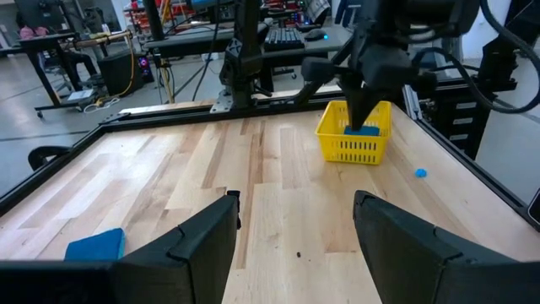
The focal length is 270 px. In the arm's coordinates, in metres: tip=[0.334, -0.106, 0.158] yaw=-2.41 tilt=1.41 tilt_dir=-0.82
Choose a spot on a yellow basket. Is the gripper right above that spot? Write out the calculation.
Yellow basket: at (354, 145)
Going straight down, the gripper lands: below the image
Gap right in the image ~ 0.104 m
Gap up in the image ~ 0.295 m
Image right, in the arm's axes = (cos(yaw), sin(yaw)) = (cos(-2.41), sin(-2.41)) = (-0.744, -0.668)
Image up, in the arm's axes = (-sin(yaw), cos(yaw)) = (0.668, -0.744)
Move = gap right * image right + gap up * image up = 0.104 * (-0.744, -0.668) + 0.295 * (0.668, -0.744) = (0.120, -0.289) m
Goal = tip + move = (0.334, -0.106) + (0.120, -0.289) = (0.454, -0.395) m
Length of the move = sqrt(0.120**2 + (-0.289)**2) = 0.313 m
Lined up (within 0.02 m)? 0.313 >= 0.02, so no
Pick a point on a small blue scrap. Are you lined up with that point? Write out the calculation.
Small blue scrap: at (420, 173)
Going straight down, the gripper lands: below the image
Gap right in the image ~ 0.190 m
Gap up in the image ~ 0.249 m
Image right, in the arm's axes = (cos(yaw), sin(yaw)) = (cos(-2.41), sin(-2.41)) = (-0.744, -0.668)
Image up, in the arm's axes = (-sin(yaw), cos(yaw)) = (0.668, -0.744)
Move = gap right * image right + gap up * image up = 0.190 * (-0.744, -0.668) + 0.249 * (0.668, -0.744) = (0.025, -0.312) m
Goal = tip + move = (0.334, -0.106) + (0.025, -0.312) = (0.359, -0.418) m
Length of the move = sqrt(0.025**2 + (-0.312)**2) = 0.313 m
Lined up (within 0.02 m)? 0.313 >= 0.02, so no
